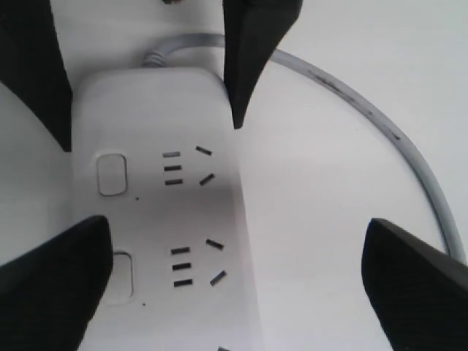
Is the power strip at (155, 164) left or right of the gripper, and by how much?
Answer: Looks like 3.3 centimeters left.
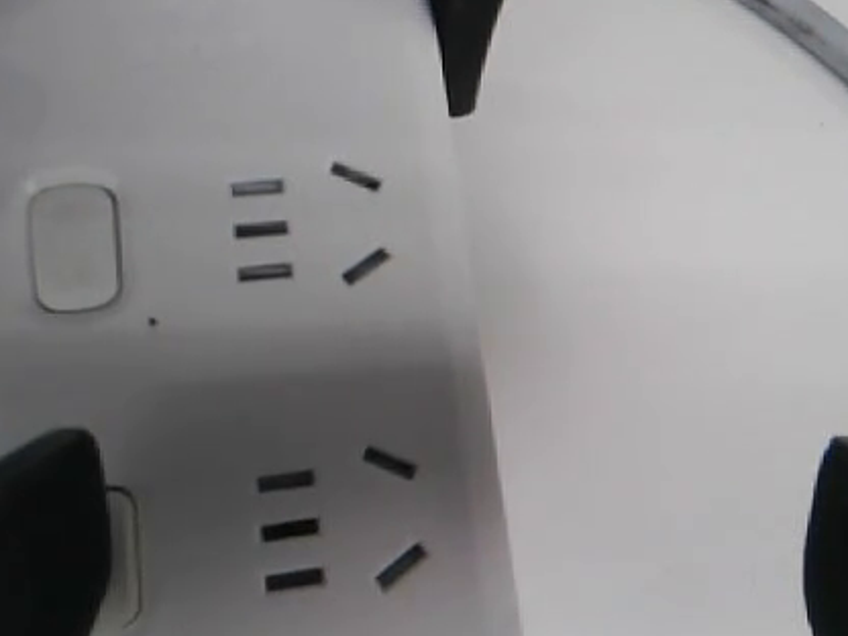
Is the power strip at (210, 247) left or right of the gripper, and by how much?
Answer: Looks like 3.3 centimeters left.
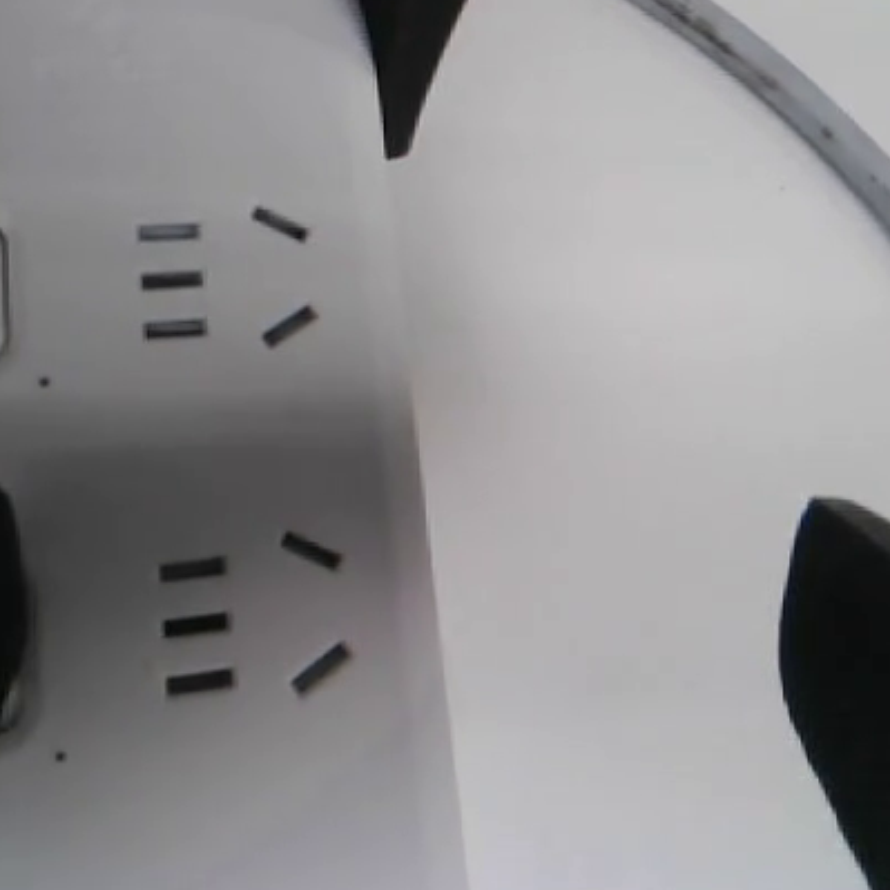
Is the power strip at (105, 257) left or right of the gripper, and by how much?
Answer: Looks like 3.3 centimeters left.
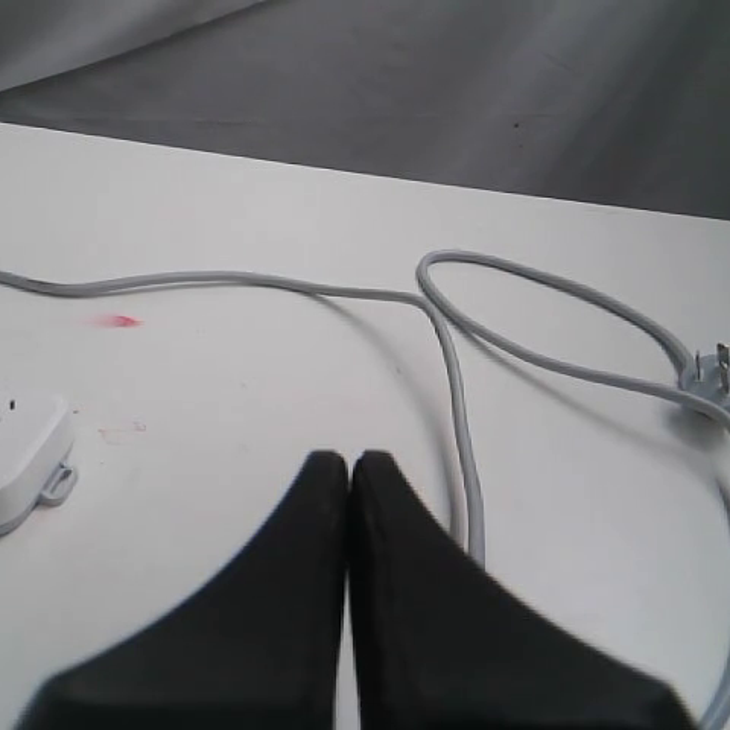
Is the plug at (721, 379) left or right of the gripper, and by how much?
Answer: Looks like 21.8 centimeters right.
